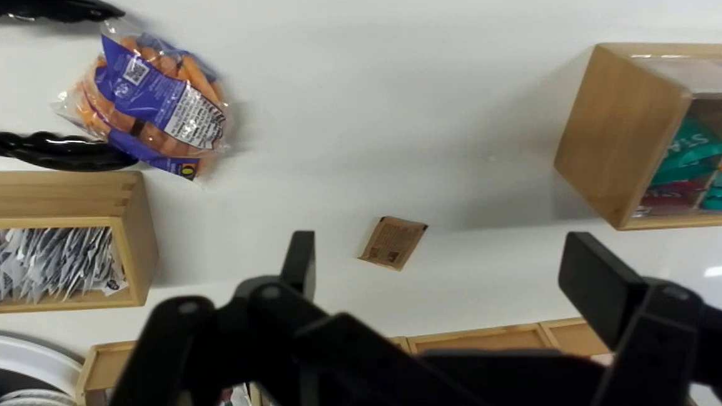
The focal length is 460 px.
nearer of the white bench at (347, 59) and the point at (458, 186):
The white bench at (347, 59).
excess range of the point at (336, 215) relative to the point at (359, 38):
8.9 cm.
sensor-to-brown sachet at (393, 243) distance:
44.2 cm.
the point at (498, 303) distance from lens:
52.0 cm.
